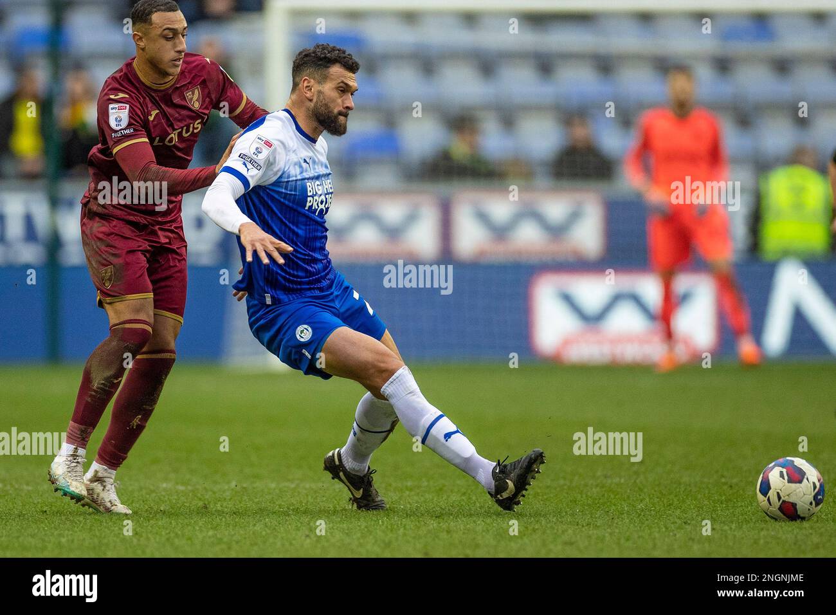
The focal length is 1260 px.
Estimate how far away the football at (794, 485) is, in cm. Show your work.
Endpoints: (756, 489), (824, 489)
Physical size ≈ 29.1 cm
Apparent size = 824 - 756 = 68 px
Depth = focal length * physical size / apparent size = 1260 * 29.1 / 68 = 539.2 cm
